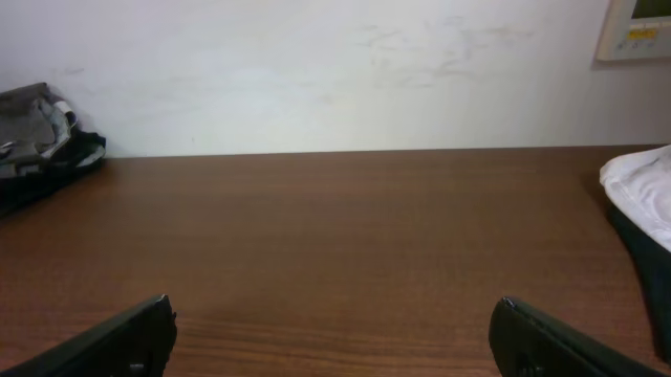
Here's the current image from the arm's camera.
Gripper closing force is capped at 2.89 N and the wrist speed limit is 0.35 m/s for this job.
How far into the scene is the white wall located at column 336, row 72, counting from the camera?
0.581 metres

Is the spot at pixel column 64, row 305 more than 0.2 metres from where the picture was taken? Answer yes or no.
yes

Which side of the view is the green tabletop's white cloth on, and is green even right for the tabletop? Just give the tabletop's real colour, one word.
Brown

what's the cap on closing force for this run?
The closing force is capped at 2.89 N.

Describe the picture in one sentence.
Two dark gripper fingers reach over a mostly empty brown wood-grain table against a white wall, with a dark grey and black fabric-like bundle at the left and a white and dark cloth-like item at the right.

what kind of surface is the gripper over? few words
a wood-grain tabletop

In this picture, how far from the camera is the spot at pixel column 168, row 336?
0.092 metres

